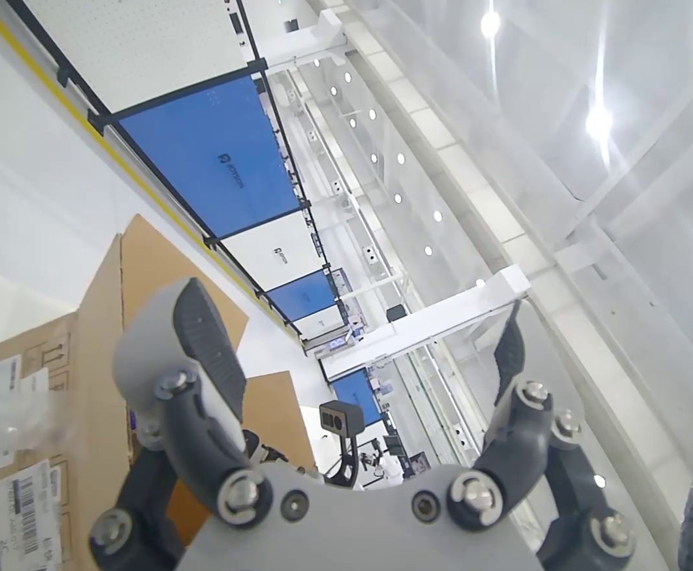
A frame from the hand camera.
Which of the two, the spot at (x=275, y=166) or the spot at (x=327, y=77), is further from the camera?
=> spot at (x=327, y=77)
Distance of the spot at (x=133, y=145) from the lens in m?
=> 2.19
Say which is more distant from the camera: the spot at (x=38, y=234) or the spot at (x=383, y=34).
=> spot at (x=383, y=34)
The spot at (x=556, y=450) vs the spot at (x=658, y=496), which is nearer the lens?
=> spot at (x=556, y=450)
